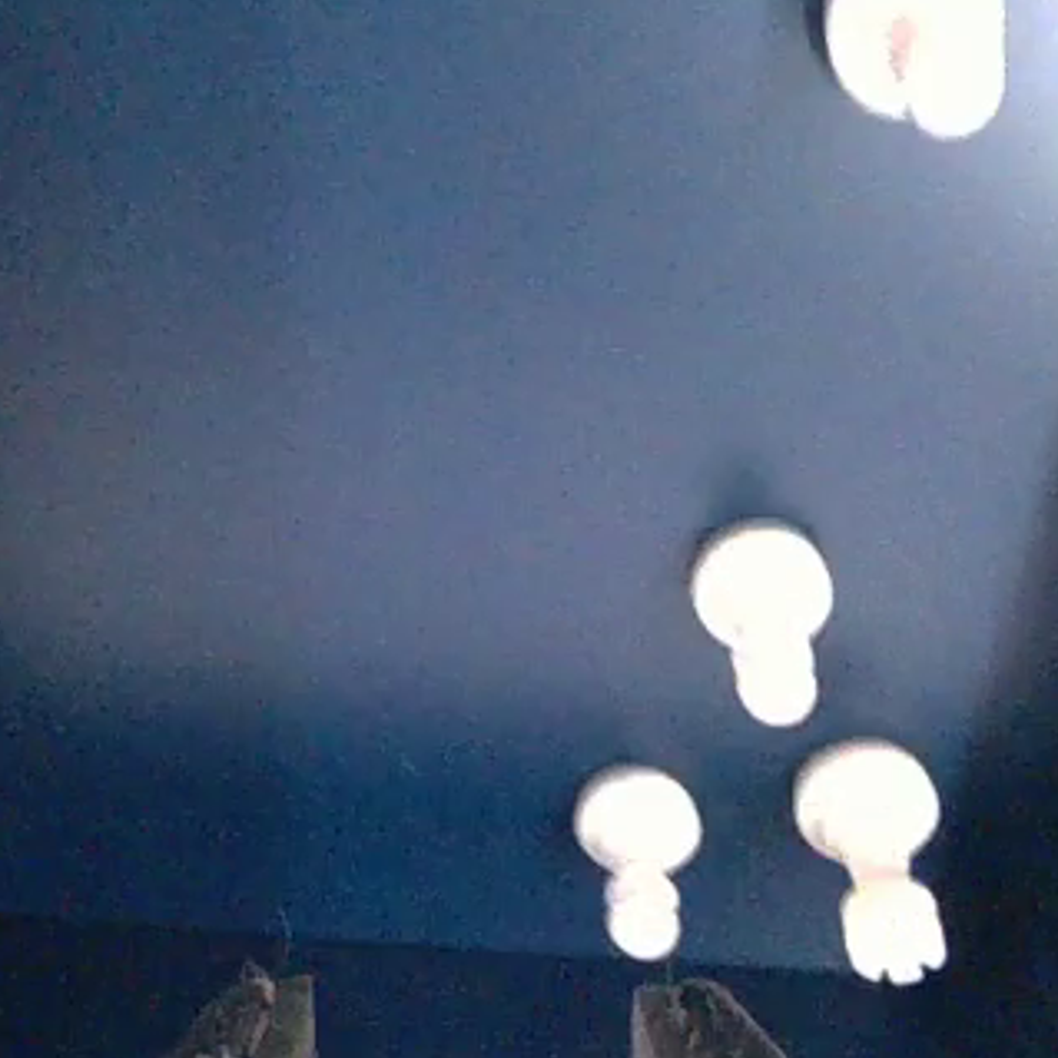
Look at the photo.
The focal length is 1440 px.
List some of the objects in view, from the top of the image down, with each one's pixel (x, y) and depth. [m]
white plastic plug: [761, 592]; 0.168 m
white plastic plug: [867, 807]; 0.184 m
white plastic plug: [638, 824]; 0.189 m

